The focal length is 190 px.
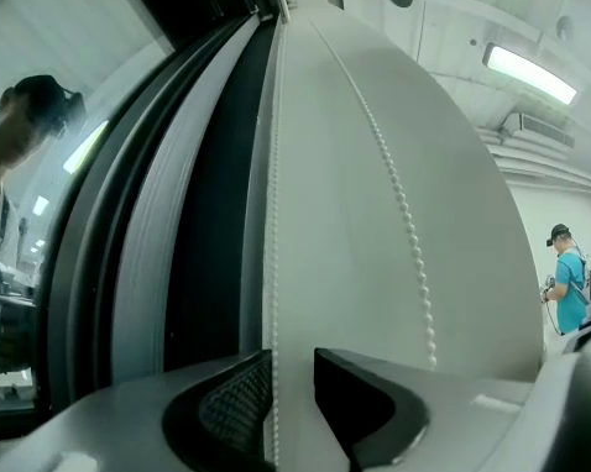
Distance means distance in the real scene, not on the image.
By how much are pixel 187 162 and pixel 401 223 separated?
16.8 centimetres

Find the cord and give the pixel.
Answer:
[275,321]

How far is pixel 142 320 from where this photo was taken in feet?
0.256

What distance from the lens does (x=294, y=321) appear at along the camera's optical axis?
0.115 m

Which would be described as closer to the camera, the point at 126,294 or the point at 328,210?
the point at 126,294

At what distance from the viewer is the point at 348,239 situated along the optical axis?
0.137 metres

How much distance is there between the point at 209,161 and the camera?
133mm

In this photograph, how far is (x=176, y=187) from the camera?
10.5 cm

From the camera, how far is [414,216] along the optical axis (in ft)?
0.484

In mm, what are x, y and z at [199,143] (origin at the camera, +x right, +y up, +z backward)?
(-71, 71, -127)

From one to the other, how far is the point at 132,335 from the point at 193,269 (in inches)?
1.97

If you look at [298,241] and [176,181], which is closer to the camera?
[176,181]

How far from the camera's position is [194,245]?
0.357 ft

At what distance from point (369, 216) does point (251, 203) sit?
9.1 cm

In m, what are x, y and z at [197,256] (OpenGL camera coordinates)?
(-0.060, -0.011, -0.106)

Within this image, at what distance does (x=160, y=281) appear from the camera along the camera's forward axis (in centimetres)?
8.7

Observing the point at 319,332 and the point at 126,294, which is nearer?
the point at 126,294

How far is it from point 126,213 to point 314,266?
0.118m
